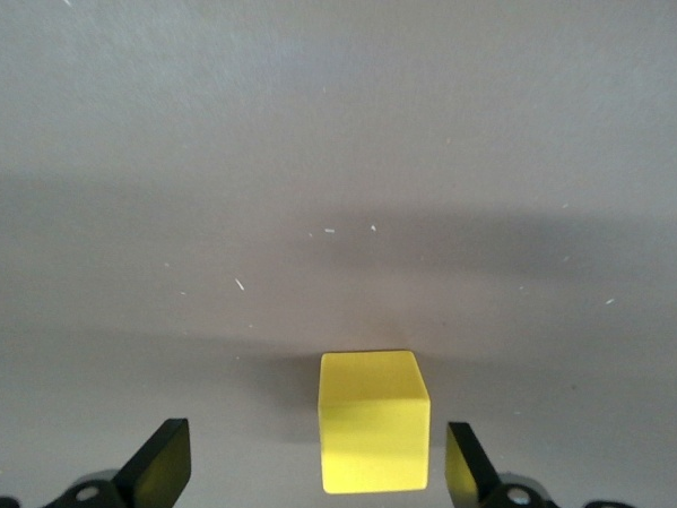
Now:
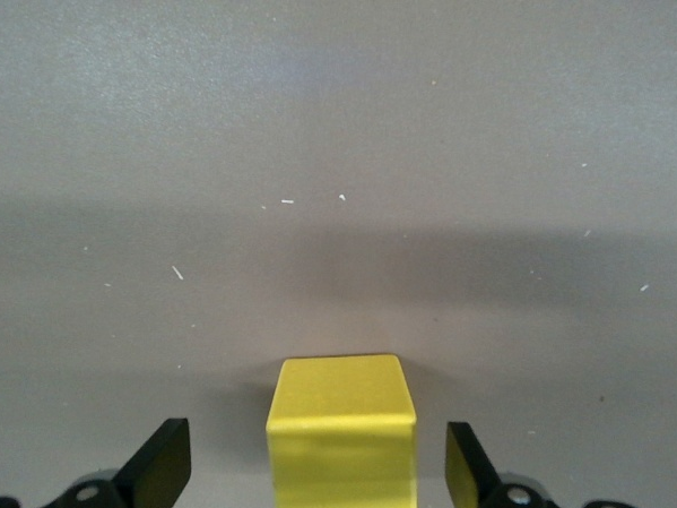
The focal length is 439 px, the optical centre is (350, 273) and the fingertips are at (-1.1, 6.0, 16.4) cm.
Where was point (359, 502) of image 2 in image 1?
[385, 464]
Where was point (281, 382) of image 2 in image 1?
[323, 372]
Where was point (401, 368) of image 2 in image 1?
[416, 361]
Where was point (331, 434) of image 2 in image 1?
[364, 415]
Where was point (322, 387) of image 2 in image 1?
[356, 377]
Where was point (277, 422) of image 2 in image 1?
[323, 404]
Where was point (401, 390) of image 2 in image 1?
[417, 380]
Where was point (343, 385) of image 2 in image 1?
[372, 375]
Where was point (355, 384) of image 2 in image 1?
[381, 374]
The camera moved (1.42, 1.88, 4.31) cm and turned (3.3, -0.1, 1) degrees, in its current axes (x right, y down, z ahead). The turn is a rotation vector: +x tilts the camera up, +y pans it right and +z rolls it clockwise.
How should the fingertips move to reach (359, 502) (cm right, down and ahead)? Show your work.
Same point in image 1: (385, 464)
Lens distortion: small
With the camera's turn undone = (385, 464) rotated by (-3.3, 0.1, -1) degrees = (390, 494)
Disparity in x = 390 - 359 = 31 px
Pixels from centre = 390 - 350 = 40 px
Depth = (focal length × move right - pixels from centre × move ahead) / disparity = (439 × 1.42 - 40 × 4.31) / 31 = (623.38 - 172.4) / 31 = 450.98 / 31 = 14.5 cm
Right of the camera = (x - centre x) × depth / focal length = (359 - 350) × 14.5 / 439 = 0.3 cm
Down from the camera = (y - centre y) × depth / focal length = (502 - 273) × 14.5 / 439 = 7.6 cm
From the fingertips = (right, down, depth) - fingertips = (0.3, 7.6, 14.5) - (-1.1, 6.0, 16.4) = (1.4, 1.6, -1.9) cm
Between the fingers? maybe
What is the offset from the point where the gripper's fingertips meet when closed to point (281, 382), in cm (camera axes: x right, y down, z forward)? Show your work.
Same point in image 1: (323, 372)
Lens distortion: small
With the camera's turn undone = (323, 372) rotated by (-3.3, 0.1, -1) degrees = (325, 399)
Disparity in x = 325 - 281 = 44 px
Pixels from centre = 325 - 350 = -25 px
Depth = (focal length × move right - pixels from centre × move ahead) / disparity = (439 × 1.42 - (-25) × 4.31) / 44 = (623.38 - (-107.75)) / 44 = 731.13 / 44 = 16.6 cm
Right of the camera = (x - centre x) × depth / focal length = (281 - 350) × 16.6 / 439 = -2.6 cm
Down from the camera = (y - centre y) × depth / focal length = (382 - 273) × 16.6 / 439 = 4.1 cm
From the fingertips = (right, down, depth) - fingertips = (-2.6, 4.1, 16.6) - (-1.1, 6.0, 16.4) = (-1.5, -1.9, 0.2) cm
Between the fingers? maybe
